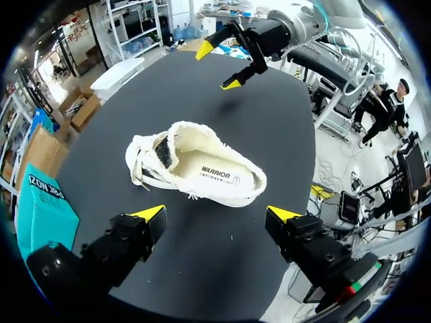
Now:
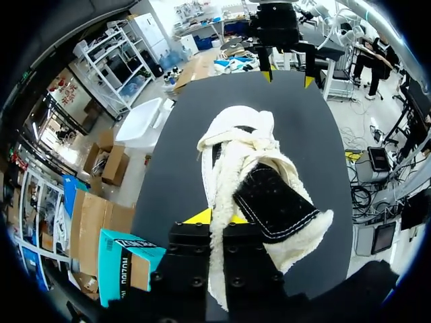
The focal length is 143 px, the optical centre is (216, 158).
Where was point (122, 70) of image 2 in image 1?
[134, 27]
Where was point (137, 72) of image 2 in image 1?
[148, 33]
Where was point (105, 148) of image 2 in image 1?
[86, 94]
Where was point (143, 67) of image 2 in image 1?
[155, 31]
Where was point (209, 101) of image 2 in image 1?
[177, 70]
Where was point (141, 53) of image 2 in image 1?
[160, 17]
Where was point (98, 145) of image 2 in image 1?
[81, 90]
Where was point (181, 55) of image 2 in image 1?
[196, 33]
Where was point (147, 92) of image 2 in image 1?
[149, 56]
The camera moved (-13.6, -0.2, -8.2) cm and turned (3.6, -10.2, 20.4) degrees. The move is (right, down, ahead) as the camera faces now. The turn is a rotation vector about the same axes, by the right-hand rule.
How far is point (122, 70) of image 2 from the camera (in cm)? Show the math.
Same point in image 1: (134, 27)
Lens distortion: too large to triangulate
Depth by eye ≈ 199.2 cm
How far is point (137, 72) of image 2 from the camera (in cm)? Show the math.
Same point in image 1: (148, 33)
Lens distortion: too large to triangulate
Depth by eye ≈ 244.7 cm
